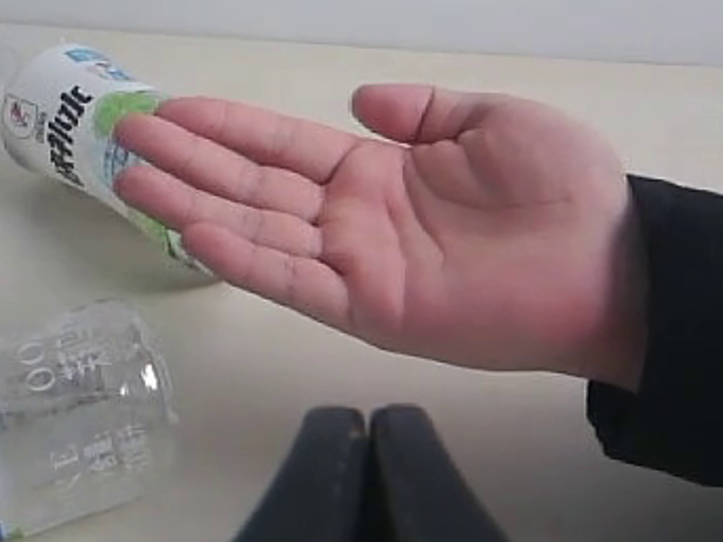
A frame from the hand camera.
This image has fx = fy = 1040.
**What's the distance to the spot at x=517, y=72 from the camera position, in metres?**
0.628 m.

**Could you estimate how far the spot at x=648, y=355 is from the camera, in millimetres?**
Roughly 256 mm from the viewpoint.

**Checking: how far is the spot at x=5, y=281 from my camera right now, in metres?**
0.445 m, roughly.

